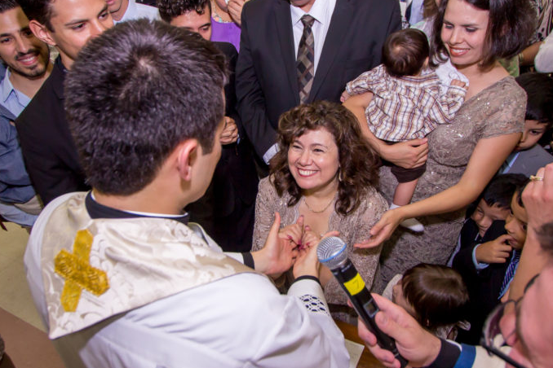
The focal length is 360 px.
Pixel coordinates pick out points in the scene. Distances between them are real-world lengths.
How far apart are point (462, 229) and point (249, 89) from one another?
1744 mm

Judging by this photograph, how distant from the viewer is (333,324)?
1.23 metres

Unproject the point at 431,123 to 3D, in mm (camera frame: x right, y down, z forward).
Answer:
(847, -331, 1892)

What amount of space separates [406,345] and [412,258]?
3.95 feet

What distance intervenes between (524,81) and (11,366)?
374 cm

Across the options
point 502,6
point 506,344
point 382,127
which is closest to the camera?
point 506,344

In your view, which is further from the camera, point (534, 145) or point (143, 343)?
point (534, 145)

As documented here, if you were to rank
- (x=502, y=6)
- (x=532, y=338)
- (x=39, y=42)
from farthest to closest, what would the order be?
(x=39, y=42), (x=502, y=6), (x=532, y=338)

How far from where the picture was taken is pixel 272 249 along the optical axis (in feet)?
5.26

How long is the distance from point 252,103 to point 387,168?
38.7 inches

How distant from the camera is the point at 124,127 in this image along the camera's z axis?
0.89 m

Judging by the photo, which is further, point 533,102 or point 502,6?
point 533,102

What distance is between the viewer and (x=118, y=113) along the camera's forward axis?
888 millimetres

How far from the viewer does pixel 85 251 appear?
90 centimetres

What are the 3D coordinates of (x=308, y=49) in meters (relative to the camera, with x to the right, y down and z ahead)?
(0.21, -0.87, 2.28)

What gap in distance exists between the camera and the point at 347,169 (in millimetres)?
1922

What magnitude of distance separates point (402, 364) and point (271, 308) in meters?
0.61

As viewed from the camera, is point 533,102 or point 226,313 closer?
point 226,313

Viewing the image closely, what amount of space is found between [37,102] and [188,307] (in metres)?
1.58

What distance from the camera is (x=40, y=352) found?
9.47 feet

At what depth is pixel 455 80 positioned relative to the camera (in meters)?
1.80

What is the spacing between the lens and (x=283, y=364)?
901 millimetres

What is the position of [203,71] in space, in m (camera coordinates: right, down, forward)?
(-0.19, -0.31, 0.98)
